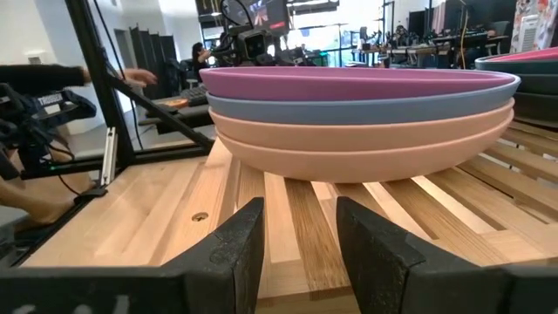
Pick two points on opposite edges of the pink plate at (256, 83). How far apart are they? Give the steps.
Actual size: about 15.3 cm
Opposite edges: (205, 83), (504, 83)
Size in the image = 504 - 205 = 299 px
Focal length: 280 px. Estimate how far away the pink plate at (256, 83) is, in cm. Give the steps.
Depth = focal length * actual size / size in the image = 280 * 15.3 / 299 = 14.3 cm
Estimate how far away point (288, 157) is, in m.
0.137
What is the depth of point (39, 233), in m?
1.029
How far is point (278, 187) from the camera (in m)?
0.169
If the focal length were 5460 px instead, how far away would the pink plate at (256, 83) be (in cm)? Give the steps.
Depth = focal length * actual size / size in the image = 5460 * 15.3 / 299 = 279.4 cm
